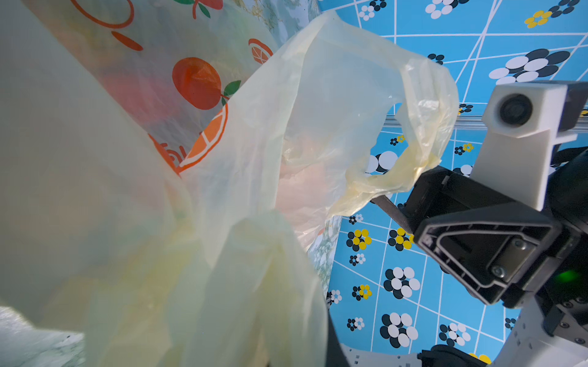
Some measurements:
How far into the scene is the point at (x=486, y=232), counting from the camera?
A: 14.2 cm
B: 7.5 cm
Answer:
A
Compute the norm of the vector from the point at (x=433, y=302) to the point at (x=467, y=181).
A: 10.5 cm
B: 19.9 cm
C: 37.5 cm
D: 70.9 cm
Answer:
D
Is distance camera to the point at (x=424, y=23) smaller than 20 cm?
A: Yes
B: No
Answer:
B
In this picture, how far from the camera is the point at (x=431, y=312)?
A: 68.0 cm
B: 113.9 cm
Answer:
A
Where along the depth axis is the point at (x=437, y=319), counting from the camera?
A: 31.3 cm
B: 142.5 cm
C: 66.8 cm
D: 14.7 cm
Answer:
C
